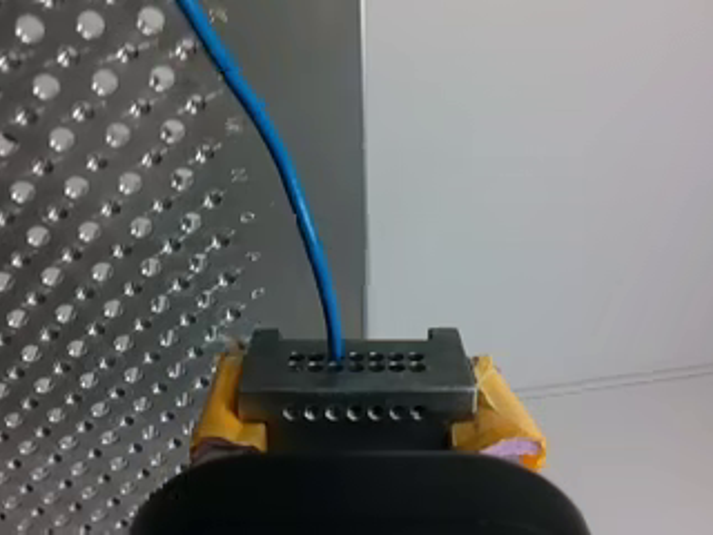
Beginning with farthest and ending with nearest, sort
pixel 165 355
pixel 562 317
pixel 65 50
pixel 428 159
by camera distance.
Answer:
1. pixel 562 317
2. pixel 428 159
3. pixel 165 355
4. pixel 65 50

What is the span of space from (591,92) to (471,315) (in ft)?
1.36

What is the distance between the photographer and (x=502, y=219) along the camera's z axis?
107.7cm

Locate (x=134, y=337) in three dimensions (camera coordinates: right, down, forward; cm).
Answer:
(-10.1, 3.2, 30.2)

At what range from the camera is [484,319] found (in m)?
1.19

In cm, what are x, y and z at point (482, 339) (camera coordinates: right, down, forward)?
(22.9, 13.2, 121.9)

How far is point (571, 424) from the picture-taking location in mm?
1252

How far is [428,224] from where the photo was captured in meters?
1.05

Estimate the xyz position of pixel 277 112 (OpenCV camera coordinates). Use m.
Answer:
(-0.030, -0.058, 0.253)

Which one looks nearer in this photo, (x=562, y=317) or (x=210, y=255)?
(x=210, y=255)

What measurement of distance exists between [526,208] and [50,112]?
0.92m

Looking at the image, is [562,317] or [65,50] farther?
[562,317]

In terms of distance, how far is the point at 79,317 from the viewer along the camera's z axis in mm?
291

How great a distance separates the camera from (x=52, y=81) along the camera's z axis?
0.771ft

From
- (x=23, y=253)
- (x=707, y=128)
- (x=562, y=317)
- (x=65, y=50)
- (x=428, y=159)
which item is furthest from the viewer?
(x=562, y=317)

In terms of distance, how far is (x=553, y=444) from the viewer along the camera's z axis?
47.72 inches

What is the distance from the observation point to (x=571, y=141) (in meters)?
1.02

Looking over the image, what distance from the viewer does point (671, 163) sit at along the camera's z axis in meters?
1.08

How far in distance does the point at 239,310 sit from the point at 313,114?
0.10 metres

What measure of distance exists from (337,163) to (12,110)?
0.12m

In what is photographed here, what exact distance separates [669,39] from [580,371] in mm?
627

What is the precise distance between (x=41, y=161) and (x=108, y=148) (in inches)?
1.03

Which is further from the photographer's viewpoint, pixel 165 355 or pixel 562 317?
pixel 562 317
